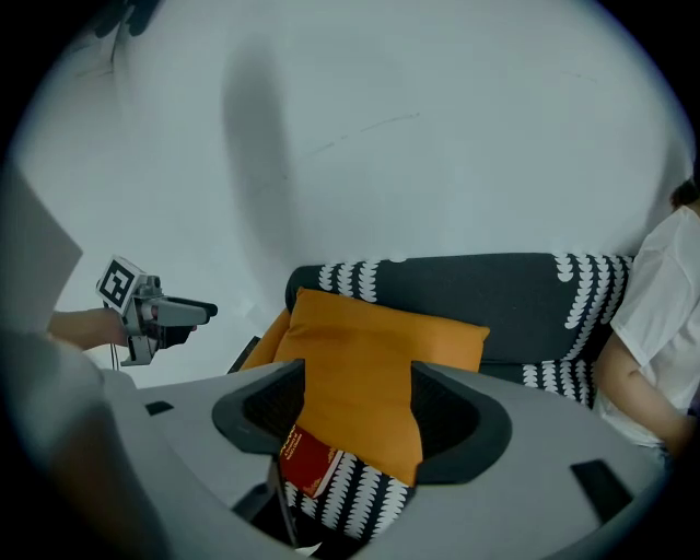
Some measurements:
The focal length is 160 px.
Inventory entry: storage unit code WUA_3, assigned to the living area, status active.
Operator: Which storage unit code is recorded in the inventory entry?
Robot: WUA_3
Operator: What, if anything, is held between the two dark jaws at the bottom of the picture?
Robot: The jaws are open and do not appear to be gripping anything.
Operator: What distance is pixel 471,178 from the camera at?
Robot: 22.9 centimeters
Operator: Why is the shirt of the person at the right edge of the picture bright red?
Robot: The shirt of the person at the right edge is white, not bright red.
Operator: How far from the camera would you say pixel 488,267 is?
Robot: 28.8 centimeters
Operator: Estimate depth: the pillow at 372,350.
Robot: 33.6 centimeters
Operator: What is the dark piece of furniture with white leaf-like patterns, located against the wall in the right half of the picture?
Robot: A sofa
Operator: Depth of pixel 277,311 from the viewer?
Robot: 92.2 centimeters
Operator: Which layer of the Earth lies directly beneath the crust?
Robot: The mantle
